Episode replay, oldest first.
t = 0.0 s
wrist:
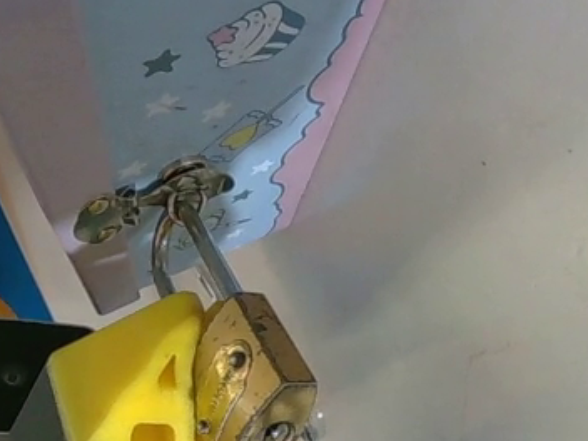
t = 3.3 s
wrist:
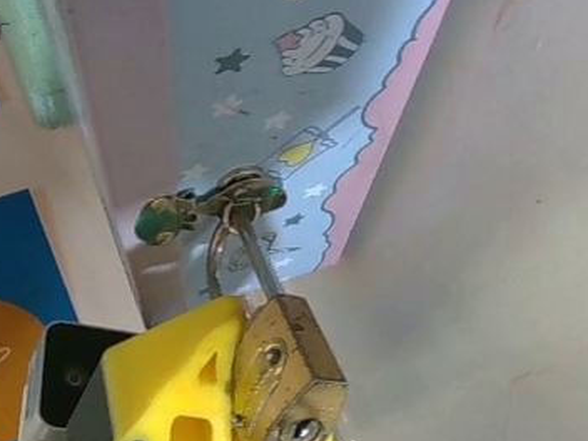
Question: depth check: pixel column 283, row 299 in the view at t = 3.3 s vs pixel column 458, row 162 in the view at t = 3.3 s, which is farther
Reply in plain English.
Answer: Farther: pixel column 458, row 162 in the view at t = 3.3 s

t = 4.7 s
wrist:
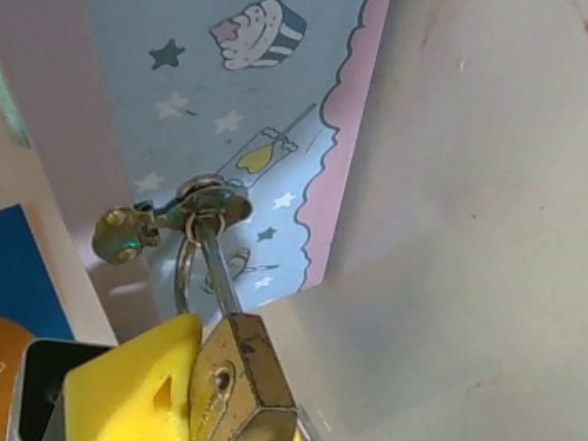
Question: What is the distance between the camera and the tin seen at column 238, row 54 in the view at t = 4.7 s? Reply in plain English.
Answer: 5.1in from the camera.

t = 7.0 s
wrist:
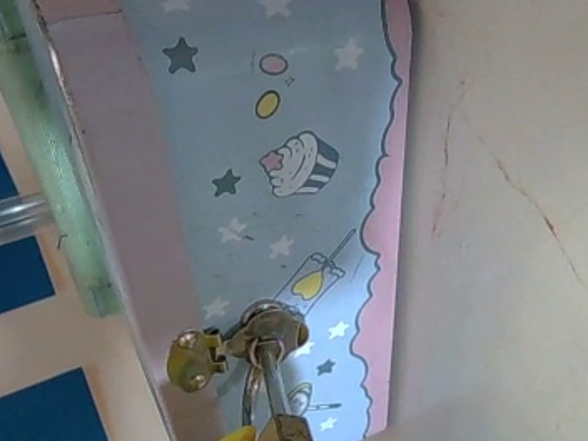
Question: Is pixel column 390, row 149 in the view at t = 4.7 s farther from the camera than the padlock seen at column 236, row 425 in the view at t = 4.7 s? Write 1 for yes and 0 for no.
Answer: 1

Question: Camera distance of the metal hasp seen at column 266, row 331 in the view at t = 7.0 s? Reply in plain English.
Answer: 6.7in.

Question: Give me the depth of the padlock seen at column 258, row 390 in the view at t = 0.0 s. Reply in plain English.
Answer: About 4.5in.

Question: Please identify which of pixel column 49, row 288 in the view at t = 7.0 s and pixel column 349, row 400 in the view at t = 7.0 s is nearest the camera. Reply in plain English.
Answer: Pixel column 349, row 400 in the view at t = 7.0 s is nearer.

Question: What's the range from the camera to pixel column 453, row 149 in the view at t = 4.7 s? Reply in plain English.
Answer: It's about 5.5in away.

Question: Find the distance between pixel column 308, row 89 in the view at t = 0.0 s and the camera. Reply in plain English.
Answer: Around 6.0in.

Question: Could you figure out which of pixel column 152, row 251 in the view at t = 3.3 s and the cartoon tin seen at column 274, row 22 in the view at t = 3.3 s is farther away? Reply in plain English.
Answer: Pixel column 152, row 251 in the view at t = 3.3 s lies farther out.

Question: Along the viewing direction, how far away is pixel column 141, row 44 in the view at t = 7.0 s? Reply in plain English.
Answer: Depth: 5.0in.

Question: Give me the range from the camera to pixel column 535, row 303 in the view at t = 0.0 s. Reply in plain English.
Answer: I'd estimate 4.8in.

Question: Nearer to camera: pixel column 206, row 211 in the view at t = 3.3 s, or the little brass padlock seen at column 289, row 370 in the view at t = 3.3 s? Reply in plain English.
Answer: The little brass padlock seen at column 289, row 370 in the view at t = 3.3 s sits closer.

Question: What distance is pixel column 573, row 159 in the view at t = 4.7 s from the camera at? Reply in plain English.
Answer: 4.2in, roughly.

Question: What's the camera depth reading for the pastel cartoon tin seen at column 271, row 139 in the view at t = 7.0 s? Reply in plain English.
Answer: The depth is 5.7in.

